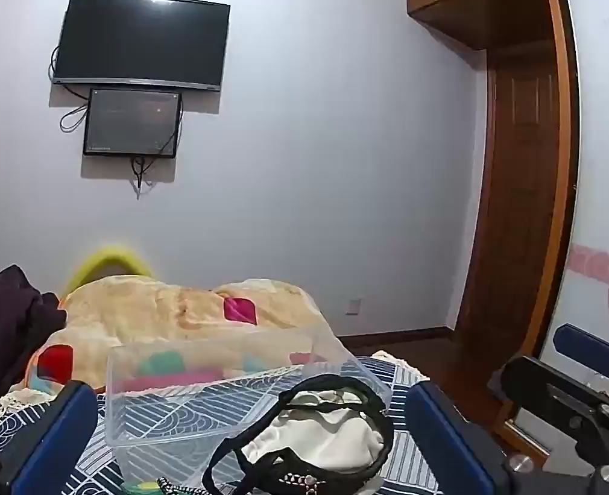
* **depth of the surface at (111, 80):** 1.27 m
* **the surface at (59, 378) range from camera:** 0.56 m
* **the surface at (62, 213) / the surface at (65, 27) distance:** 0.83 m
* **Euclidean distance the surface at (59, 378) to the surface at (305, 287):** 1.46 m
* **the surface at (65, 27) depth from viewpoint:** 1.12 m
* **the surface at (62, 213) depth (from camera):** 1.34 m
* **d(the surface at (182, 66), the surface at (111, 80)):** 0.30 m
